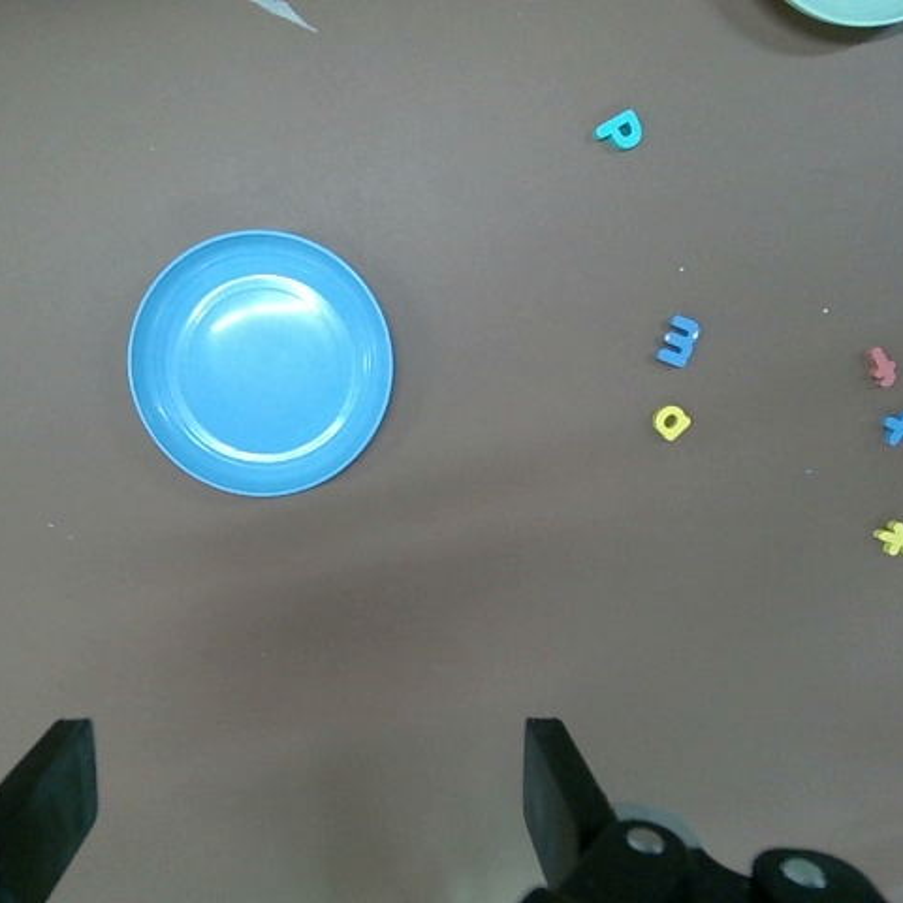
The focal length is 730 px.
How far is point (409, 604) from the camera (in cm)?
60.4
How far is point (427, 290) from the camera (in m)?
0.56
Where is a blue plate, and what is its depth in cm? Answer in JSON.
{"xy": [262, 356], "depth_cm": 56.2}
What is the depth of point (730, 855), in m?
0.65
